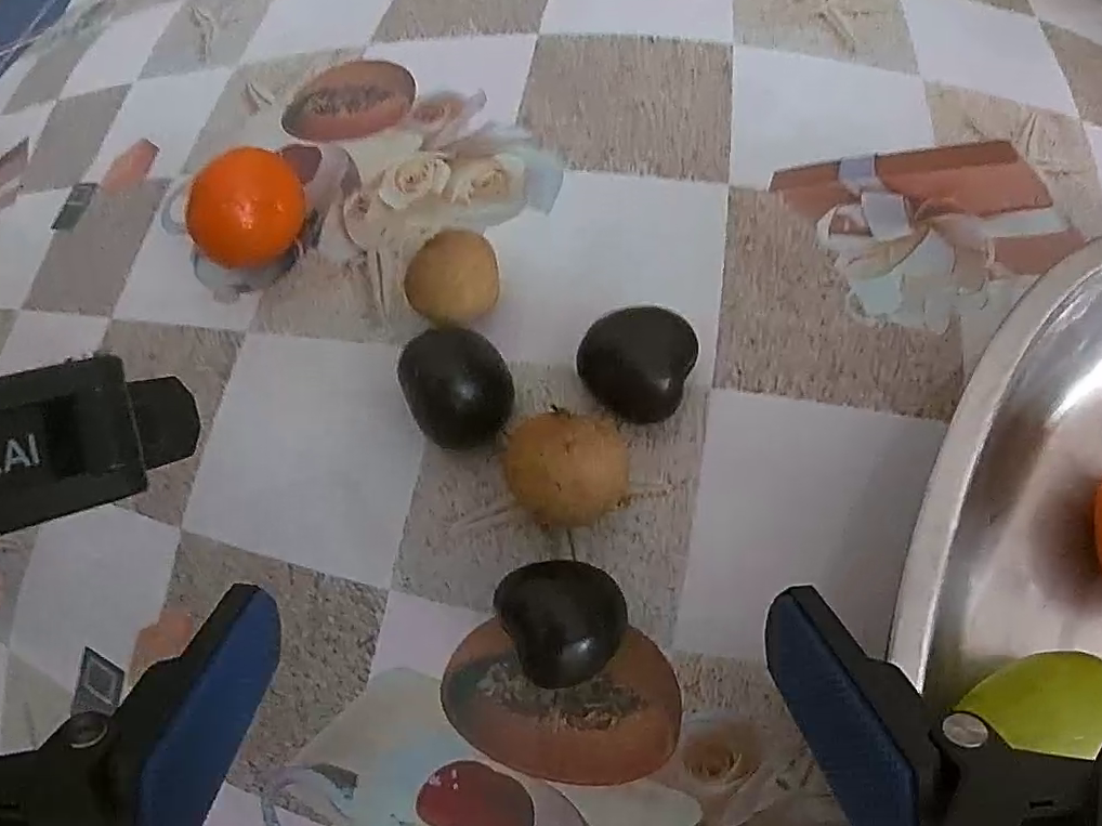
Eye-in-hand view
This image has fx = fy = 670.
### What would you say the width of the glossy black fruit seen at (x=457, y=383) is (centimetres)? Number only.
2.3

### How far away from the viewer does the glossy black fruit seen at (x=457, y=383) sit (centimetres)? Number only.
14.2

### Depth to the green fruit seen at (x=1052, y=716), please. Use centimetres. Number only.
8.4

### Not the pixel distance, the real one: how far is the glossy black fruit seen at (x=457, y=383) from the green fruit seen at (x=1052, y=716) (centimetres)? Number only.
14.2

